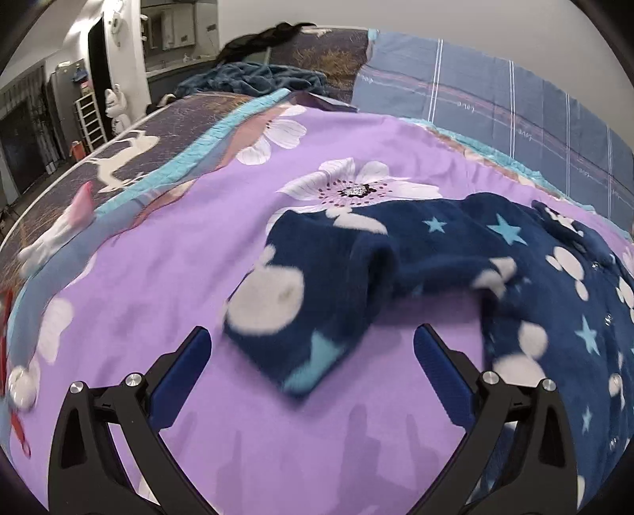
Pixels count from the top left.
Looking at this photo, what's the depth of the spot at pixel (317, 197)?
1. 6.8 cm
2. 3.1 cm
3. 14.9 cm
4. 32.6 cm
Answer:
4
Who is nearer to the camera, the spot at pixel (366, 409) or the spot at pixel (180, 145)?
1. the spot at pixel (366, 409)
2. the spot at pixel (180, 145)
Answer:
1
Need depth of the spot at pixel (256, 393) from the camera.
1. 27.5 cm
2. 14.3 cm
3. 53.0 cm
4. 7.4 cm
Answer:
2
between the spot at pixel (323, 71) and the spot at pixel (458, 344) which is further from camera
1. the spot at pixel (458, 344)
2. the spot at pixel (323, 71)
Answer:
2
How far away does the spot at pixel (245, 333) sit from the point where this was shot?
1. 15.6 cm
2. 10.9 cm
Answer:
1
